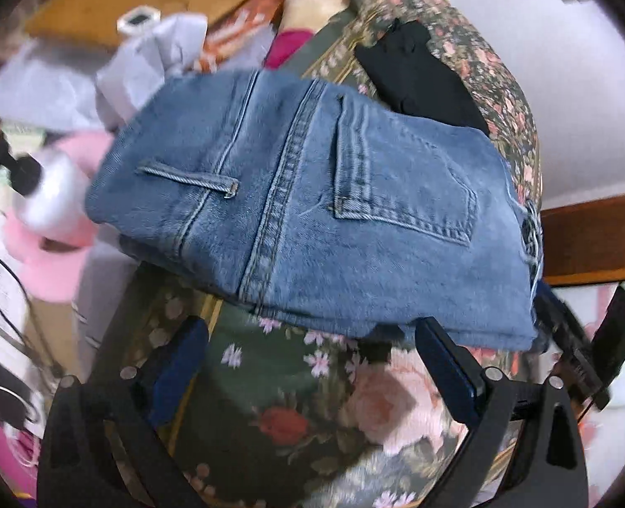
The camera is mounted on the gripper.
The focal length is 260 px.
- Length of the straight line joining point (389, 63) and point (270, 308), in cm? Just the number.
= 36.6
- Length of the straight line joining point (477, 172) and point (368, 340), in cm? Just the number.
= 19.9
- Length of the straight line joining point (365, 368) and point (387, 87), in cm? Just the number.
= 33.7
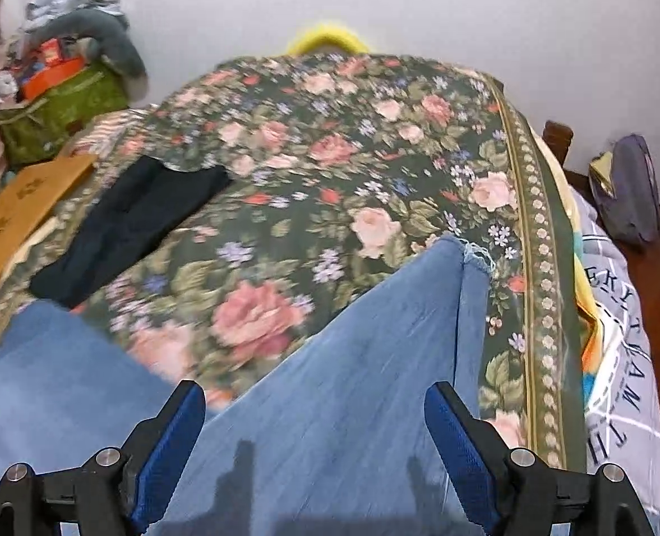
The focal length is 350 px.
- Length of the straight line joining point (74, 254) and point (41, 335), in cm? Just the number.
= 22.6
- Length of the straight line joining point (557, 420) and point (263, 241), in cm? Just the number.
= 28.5
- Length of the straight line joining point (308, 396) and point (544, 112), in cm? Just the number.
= 149.1
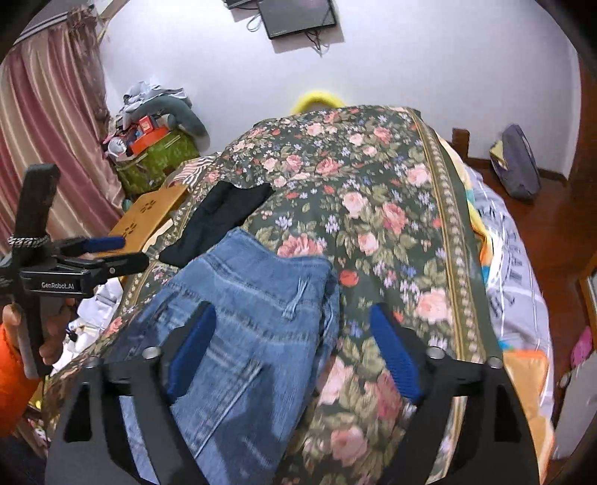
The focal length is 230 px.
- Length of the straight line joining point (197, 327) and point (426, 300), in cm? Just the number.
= 28.5
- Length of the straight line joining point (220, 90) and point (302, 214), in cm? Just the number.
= 146.3
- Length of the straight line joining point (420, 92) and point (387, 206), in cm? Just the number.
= 120.5
